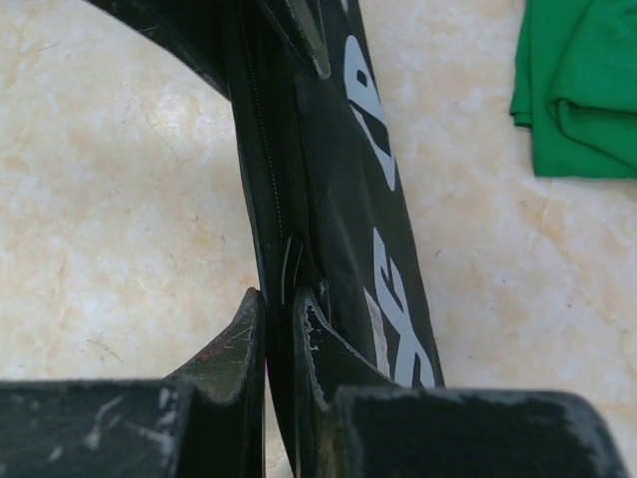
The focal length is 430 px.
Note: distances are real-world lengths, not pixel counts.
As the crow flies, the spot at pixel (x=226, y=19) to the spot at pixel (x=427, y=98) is 28.1 centimeters.
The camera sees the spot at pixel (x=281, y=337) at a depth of 12.5 centimeters.
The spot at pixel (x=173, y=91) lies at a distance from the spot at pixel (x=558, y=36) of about 32.5 centimeters.
